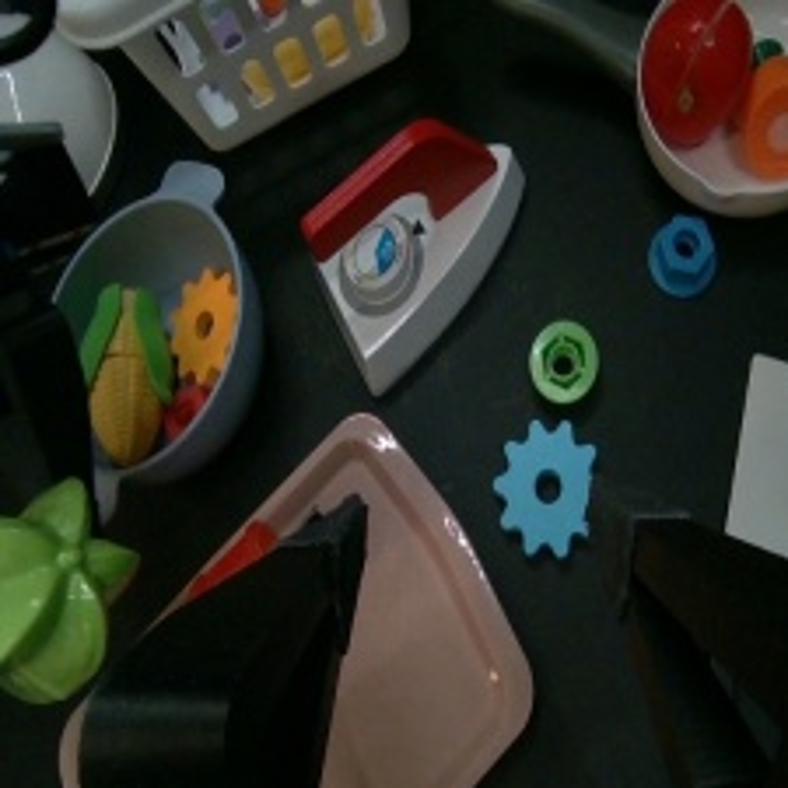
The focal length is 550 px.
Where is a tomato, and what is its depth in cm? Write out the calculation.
Pixel: (695, 54)
Edge pixels: (642, 73), (747, 73)
Span in the image = 747 - 642 = 105 px
True span: about 5.0 cm
Depth = focal length * true span / span in the image = 550 * 5.0 / 105 = 26.2 cm
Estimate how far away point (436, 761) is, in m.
0.259
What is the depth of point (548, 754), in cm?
25.3
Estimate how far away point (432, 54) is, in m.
0.362
